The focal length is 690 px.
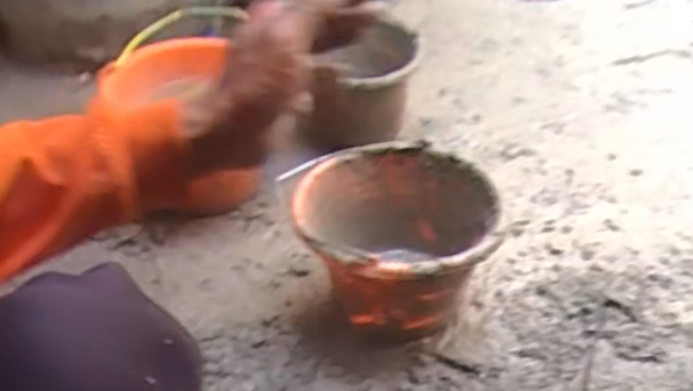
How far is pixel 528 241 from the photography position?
3.201ft

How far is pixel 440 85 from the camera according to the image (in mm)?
1355

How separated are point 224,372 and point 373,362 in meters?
0.179

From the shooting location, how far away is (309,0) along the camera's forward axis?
15.80 inches

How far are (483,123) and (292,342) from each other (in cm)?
58.5

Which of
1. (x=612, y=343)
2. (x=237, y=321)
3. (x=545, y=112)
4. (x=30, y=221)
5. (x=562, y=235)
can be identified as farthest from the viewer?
(x=545, y=112)

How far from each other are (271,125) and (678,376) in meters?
0.558

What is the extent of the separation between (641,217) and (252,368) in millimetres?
602

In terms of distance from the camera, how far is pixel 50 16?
4.590ft

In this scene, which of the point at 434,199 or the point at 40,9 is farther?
the point at 40,9

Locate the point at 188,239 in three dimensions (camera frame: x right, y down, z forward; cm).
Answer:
(-24.3, 6.7, 105.8)

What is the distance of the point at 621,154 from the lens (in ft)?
3.847

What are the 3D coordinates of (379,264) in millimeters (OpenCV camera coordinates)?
(35, 72, 718)

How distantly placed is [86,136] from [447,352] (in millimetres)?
564

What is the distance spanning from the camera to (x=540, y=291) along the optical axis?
0.886m

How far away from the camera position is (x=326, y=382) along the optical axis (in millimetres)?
808

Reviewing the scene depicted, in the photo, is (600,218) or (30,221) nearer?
(30,221)

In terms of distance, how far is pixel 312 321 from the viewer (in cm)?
90.6

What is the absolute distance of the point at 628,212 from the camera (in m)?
1.021

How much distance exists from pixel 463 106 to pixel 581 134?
22.2 centimetres

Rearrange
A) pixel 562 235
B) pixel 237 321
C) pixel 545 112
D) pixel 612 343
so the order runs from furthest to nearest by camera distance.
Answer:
1. pixel 545 112
2. pixel 562 235
3. pixel 237 321
4. pixel 612 343

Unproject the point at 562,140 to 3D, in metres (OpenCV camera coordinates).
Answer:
(0.387, -0.099, 1.232)

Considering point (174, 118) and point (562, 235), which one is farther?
point (562, 235)
